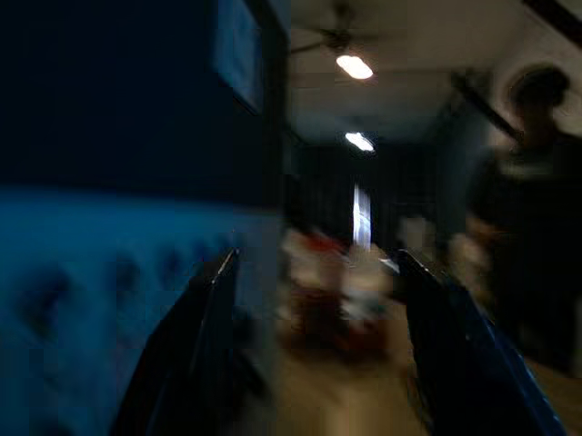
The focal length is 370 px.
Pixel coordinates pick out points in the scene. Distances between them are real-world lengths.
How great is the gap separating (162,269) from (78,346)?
0.216ft

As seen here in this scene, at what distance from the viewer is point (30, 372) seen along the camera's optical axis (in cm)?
12.7

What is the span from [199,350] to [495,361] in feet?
0.18

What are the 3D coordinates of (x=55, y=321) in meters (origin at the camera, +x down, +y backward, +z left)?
(0.039, -0.136, 0.089)

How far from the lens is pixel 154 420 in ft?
0.19

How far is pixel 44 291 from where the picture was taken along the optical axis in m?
0.13

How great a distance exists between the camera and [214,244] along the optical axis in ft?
0.92

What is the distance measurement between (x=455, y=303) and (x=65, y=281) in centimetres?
13.8

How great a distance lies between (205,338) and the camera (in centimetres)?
7.3

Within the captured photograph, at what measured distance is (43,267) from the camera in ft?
0.43

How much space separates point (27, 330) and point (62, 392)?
3.3 cm

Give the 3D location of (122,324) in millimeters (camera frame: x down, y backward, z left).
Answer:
(52, -174, 81)

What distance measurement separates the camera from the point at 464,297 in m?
0.08

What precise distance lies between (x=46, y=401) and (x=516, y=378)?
0.15 meters

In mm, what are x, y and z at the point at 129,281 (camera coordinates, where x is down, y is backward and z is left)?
(31, -179, 80)

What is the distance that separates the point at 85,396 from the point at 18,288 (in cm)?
6.0

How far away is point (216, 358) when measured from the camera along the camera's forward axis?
8.1 centimetres

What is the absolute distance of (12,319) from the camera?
0.12 m
